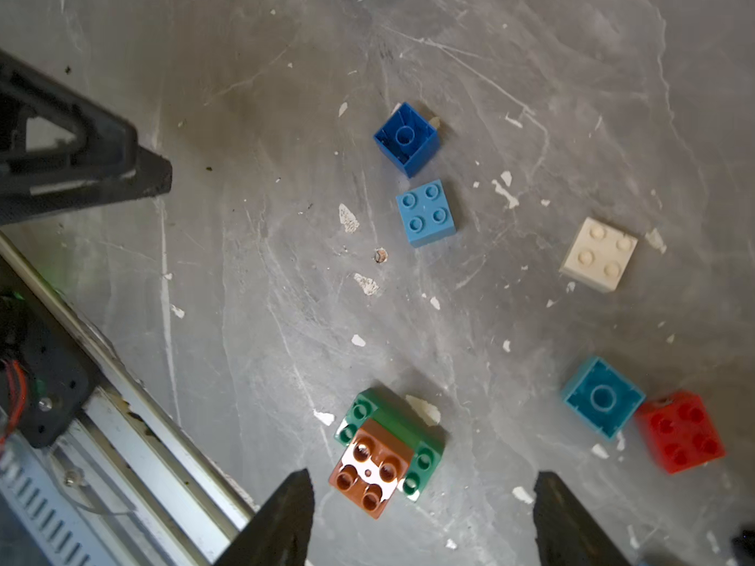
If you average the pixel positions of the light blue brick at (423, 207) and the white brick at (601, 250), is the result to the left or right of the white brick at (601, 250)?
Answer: Left.
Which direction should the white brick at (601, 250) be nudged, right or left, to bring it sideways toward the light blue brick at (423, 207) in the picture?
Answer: Left.
